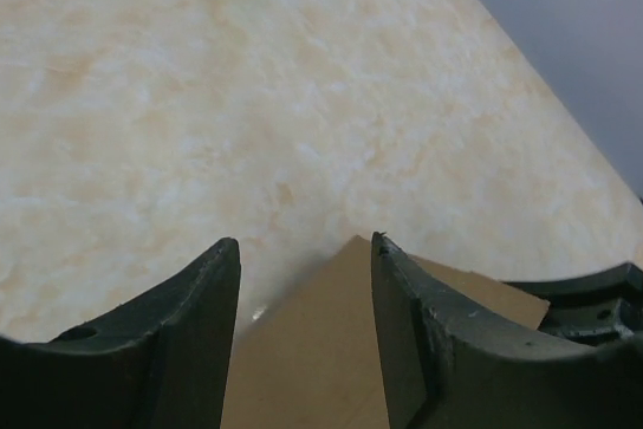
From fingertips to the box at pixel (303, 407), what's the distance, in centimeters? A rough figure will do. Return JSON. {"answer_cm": 14}
